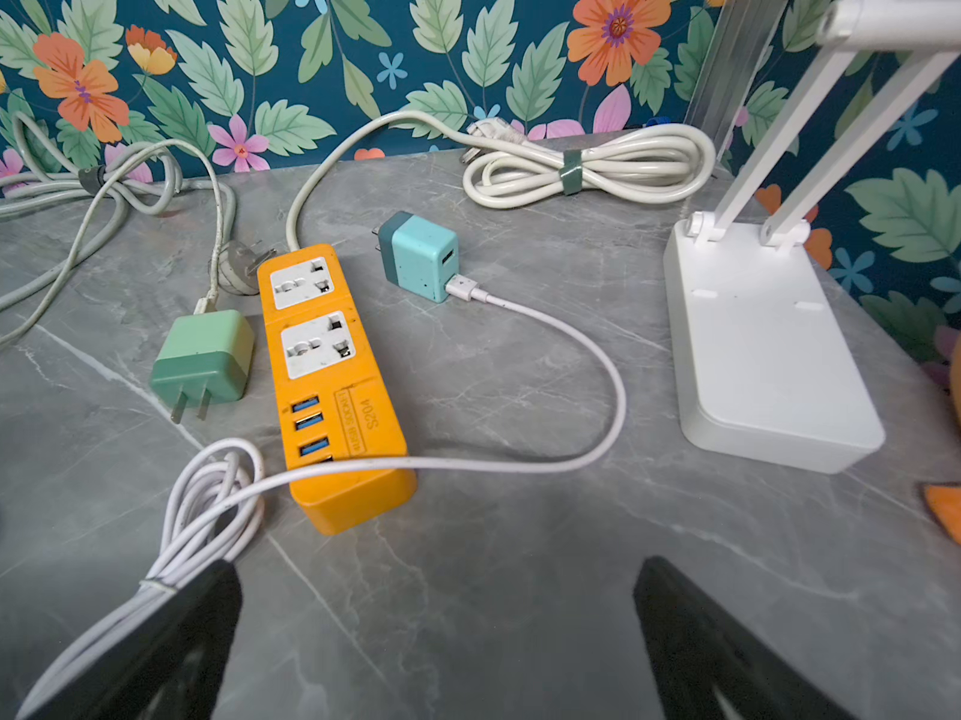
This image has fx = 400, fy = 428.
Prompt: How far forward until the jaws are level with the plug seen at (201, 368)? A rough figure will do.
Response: Something like 5 in.

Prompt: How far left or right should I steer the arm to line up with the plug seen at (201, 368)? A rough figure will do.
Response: Something like 5 in to the left.

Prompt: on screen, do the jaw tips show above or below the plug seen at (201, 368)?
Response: In the frame, the jaw tips are below the plug seen at (201, 368).

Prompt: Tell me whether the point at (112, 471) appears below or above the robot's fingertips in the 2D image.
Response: In the 2D image, the point at (112, 471) is above the robot's fingertips.

